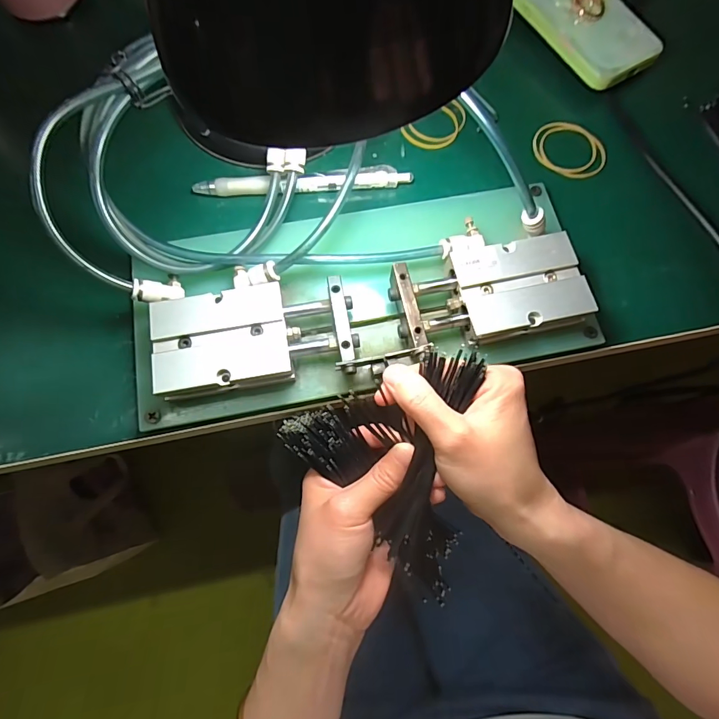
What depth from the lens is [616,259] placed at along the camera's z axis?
0.285m

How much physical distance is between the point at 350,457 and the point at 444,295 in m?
0.115

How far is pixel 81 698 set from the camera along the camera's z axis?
3.296 ft

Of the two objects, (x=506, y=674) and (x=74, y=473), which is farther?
(x=74, y=473)

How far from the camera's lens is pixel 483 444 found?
209mm

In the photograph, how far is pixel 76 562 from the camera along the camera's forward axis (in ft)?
2.249

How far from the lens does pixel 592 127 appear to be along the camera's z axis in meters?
0.316

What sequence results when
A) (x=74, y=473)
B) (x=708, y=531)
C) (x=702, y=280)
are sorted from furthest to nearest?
1. (x=74, y=473)
2. (x=708, y=531)
3. (x=702, y=280)

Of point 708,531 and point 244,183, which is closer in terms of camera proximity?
point 244,183

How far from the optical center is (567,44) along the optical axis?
31.1 cm

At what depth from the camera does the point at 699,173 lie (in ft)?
1.008

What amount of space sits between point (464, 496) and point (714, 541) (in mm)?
568

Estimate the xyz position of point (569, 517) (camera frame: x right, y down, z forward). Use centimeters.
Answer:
(11.0, 8.3, 22.1)

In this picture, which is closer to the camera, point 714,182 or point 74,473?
point 714,182

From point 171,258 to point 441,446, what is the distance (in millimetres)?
188

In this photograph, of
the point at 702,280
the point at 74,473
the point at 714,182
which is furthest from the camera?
the point at 74,473

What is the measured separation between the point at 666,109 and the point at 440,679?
1.793ft

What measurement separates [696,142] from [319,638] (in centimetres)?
42.2

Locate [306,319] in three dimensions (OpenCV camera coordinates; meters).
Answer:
(-0.033, -0.025, 0.259)

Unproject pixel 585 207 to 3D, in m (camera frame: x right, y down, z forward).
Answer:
(0.160, -0.108, 0.299)

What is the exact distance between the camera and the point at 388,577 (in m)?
0.243

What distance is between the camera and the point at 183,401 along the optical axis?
0.241 metres

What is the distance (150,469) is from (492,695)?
827 mm
